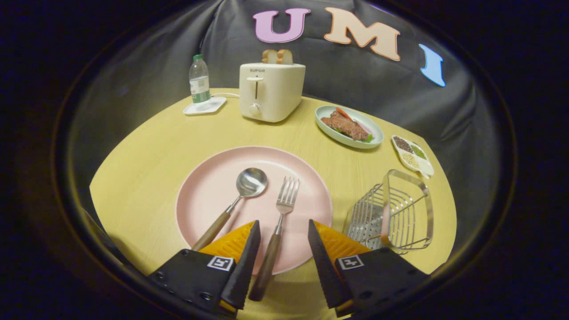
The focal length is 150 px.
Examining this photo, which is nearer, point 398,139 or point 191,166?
point 191,166

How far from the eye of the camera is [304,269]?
14.1 centimetres

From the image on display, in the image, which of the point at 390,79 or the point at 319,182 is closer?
the point at 319,182

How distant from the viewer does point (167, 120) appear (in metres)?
0.35

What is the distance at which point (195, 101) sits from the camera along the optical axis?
359mm

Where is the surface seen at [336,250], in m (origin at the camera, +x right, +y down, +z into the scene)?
(0.035, 0.070, 0.084)

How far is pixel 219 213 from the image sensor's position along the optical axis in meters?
0.18

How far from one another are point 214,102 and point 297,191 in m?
0.46

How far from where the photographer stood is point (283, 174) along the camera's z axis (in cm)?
24.1

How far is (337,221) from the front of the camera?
0.645ft

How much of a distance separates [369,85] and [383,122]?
0.19m

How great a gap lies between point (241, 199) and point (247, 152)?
0.10 metres

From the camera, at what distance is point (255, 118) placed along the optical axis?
13.94 inches

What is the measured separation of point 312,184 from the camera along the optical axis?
0.22m

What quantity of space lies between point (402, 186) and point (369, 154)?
4.83 inches

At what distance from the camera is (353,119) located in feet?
1.37

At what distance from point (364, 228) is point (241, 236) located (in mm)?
134

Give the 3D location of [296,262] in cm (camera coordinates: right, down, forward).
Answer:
(1.1, 12.7, 13.0)

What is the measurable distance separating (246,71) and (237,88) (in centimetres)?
47.9

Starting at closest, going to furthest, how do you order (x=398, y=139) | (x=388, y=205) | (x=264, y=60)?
(x=388, y=205)
(x=264, y=60)
(x=398, y=139)

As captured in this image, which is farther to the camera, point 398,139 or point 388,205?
point 398,139

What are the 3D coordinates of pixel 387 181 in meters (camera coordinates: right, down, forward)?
(0.097, 0.018, 0.117)

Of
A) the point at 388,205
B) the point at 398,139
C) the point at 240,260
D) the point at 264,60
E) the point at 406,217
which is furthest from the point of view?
the point at 398,139
